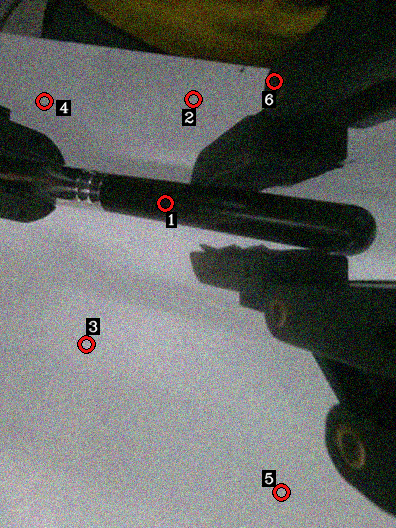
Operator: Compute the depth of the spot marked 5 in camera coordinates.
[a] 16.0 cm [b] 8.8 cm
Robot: [a]
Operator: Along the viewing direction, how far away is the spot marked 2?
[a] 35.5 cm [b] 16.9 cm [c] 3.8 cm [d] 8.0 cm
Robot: [b]
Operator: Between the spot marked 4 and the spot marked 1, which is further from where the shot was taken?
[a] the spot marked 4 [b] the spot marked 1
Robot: [a]
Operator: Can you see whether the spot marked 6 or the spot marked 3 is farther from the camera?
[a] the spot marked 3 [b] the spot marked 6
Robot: [a]
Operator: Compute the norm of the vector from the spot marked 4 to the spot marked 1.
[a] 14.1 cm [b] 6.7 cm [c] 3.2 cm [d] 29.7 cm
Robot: [a]
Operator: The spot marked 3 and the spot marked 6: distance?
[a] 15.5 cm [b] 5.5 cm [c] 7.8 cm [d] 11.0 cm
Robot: [a]
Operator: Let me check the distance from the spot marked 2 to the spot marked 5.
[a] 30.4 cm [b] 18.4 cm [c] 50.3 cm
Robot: [b]
